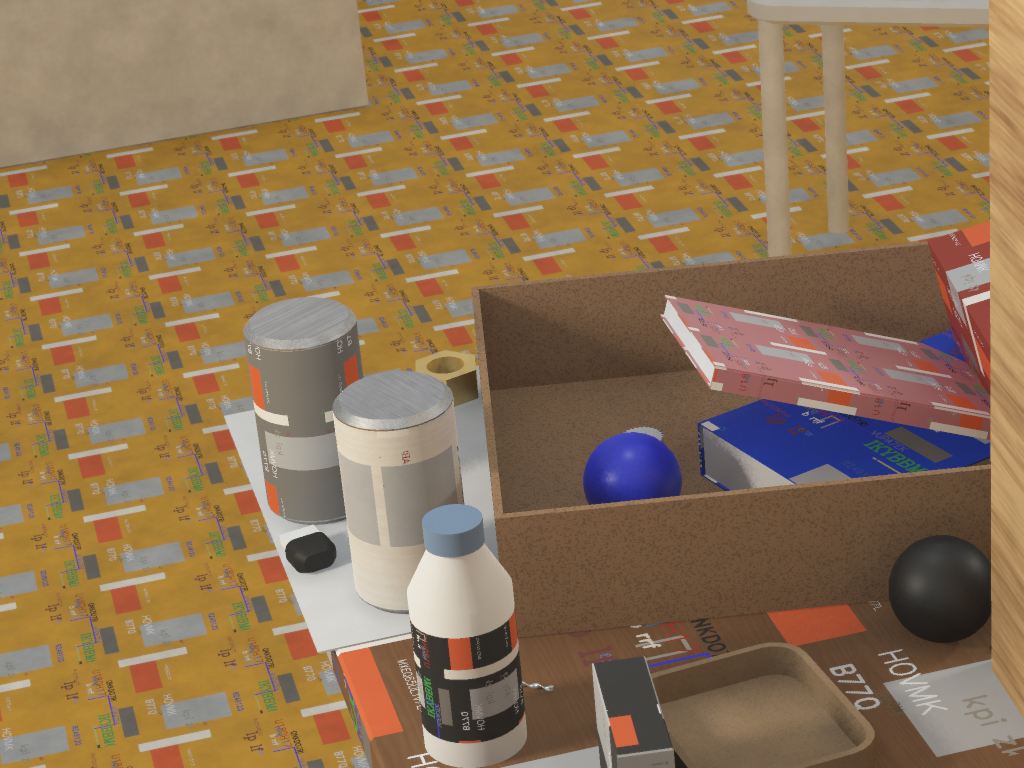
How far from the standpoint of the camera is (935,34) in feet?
13.87

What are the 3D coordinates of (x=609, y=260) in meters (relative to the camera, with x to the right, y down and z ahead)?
(0.130, -0.165, 3.547)

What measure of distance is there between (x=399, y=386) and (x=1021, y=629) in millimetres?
363

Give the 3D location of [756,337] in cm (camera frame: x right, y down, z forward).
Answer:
(14.2, -2.7, 154.5)

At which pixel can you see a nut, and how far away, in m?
(453,373), 1.692 m

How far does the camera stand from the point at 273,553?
2.92m

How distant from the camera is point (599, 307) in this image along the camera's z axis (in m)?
1.68

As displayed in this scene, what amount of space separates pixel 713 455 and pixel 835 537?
156 mm

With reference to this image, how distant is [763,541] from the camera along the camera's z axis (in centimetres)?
142.4

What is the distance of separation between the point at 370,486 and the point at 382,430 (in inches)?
1.44

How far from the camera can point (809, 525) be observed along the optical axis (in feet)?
4.66

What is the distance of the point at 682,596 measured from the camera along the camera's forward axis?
143.7 centimetres

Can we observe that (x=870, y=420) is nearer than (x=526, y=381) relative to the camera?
Yes

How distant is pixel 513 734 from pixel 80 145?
111.99 inches

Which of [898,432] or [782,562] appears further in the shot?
[898,432]

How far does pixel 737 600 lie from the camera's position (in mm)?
1440

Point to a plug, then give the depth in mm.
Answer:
[308,549], 1516 mm

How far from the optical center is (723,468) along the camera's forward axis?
1.56 meters

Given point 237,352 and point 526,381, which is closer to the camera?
point 526,381
